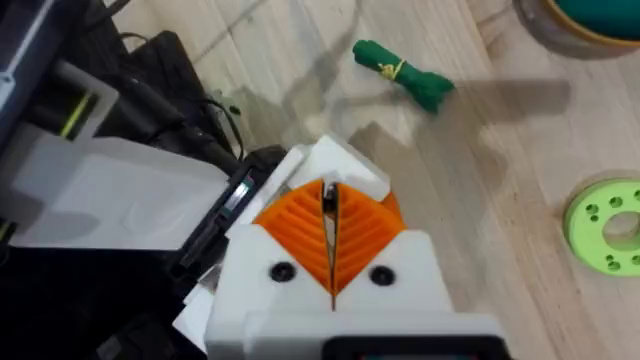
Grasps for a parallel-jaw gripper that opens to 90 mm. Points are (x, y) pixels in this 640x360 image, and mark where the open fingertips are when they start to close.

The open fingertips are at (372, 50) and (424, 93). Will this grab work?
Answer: No

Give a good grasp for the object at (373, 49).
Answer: [[388, 93], [414, 52]]

